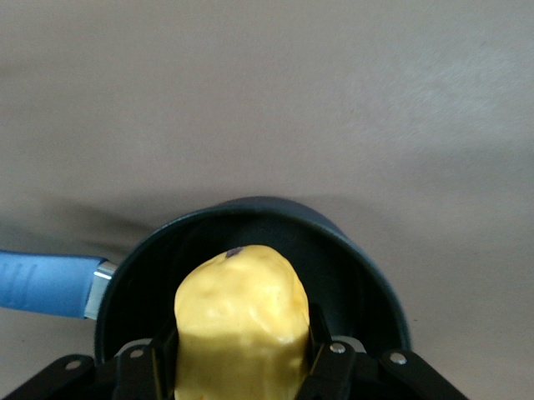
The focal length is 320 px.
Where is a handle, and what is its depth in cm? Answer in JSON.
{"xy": [45, 283], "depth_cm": 17.7}
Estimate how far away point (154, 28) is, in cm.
22.9
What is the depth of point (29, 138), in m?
0.25
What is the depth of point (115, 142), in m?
0.24
